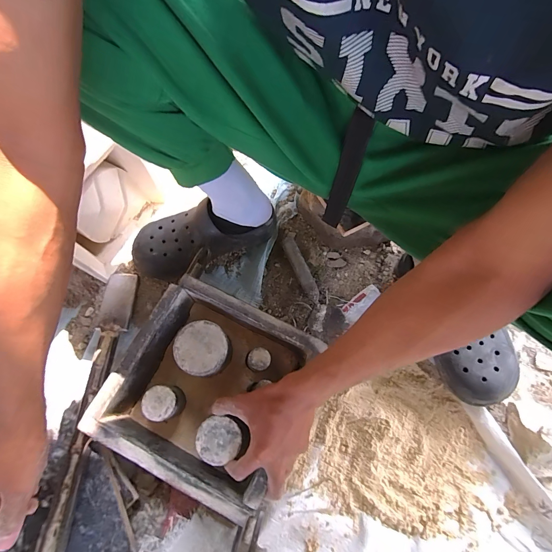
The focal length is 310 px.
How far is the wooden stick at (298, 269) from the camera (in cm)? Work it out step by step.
Opposite edges: (285, 235), (318, 304)
True span ≈ 14.5 cm
Span in the image = √((318 - 285)² + (304 - 235)²) = 76 px
Distance from the camera = focal length · true span / span in the image = 310 · 14.5 / 76 = 59.1 cm
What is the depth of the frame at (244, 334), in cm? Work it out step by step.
Opposite edges: (259, 309), (159, 479)
True span ≈ 28.2 cm
Span in the image = √((259 - 159)² + (479 - 309)²) = 197 px
Distance from the camera = focal length · true span / span in the image = 310 · 28.2 / 197 = 44.4 cm
